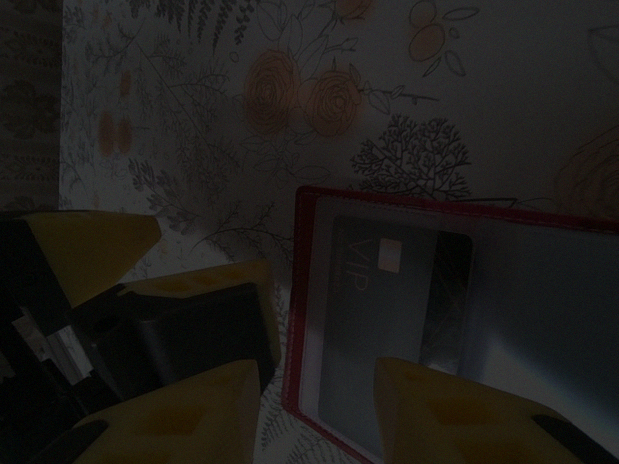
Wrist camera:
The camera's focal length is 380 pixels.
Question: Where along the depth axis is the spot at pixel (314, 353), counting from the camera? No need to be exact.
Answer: 16cm from the camera.

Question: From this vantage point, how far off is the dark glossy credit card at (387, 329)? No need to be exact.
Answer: Depth: 13cm.

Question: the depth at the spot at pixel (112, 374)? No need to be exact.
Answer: Maybe 9cm.

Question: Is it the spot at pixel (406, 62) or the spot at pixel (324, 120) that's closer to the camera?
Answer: The nearer one is the spot at pixel (406, 62).

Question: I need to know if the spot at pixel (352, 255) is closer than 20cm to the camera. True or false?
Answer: true

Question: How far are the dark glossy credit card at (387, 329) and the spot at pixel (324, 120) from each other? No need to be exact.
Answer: Just about 9cm.

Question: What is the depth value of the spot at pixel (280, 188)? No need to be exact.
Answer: The camera is 18cm from the spot at pixel (280, 188).

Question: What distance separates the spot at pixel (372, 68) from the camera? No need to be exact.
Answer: Roughly 14cm.

